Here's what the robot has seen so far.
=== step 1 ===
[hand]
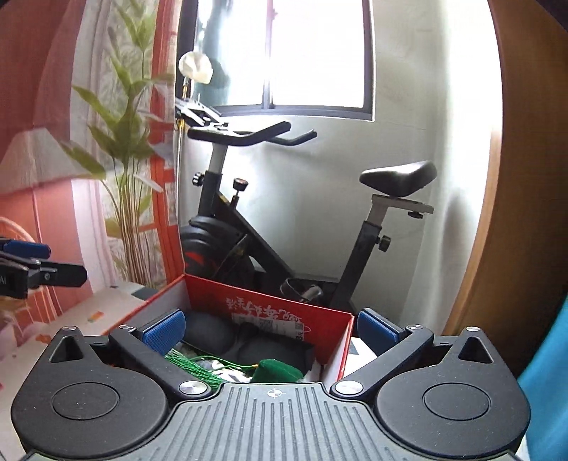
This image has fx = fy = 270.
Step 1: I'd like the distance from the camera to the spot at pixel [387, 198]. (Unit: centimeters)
It's roughly 75.2 centimeters from the lens.
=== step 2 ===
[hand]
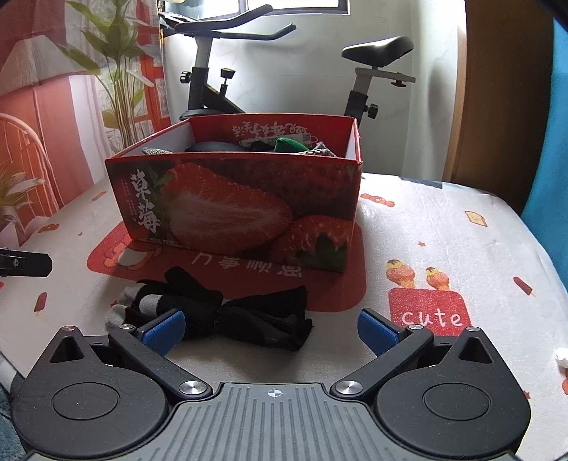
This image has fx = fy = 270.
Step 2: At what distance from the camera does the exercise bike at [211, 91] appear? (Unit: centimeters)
About 84.9 centimeters.
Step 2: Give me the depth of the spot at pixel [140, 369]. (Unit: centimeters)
Roughly 6.7 centimeters from the viewpoint.
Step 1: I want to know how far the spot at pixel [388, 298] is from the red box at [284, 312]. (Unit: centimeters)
roughly 92.5 centimeters
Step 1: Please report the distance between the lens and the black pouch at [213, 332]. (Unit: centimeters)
That's 39.2 centimeters.
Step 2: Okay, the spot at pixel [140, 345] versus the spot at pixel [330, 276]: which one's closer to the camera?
The spot at pixel [140, 345] is nearer.
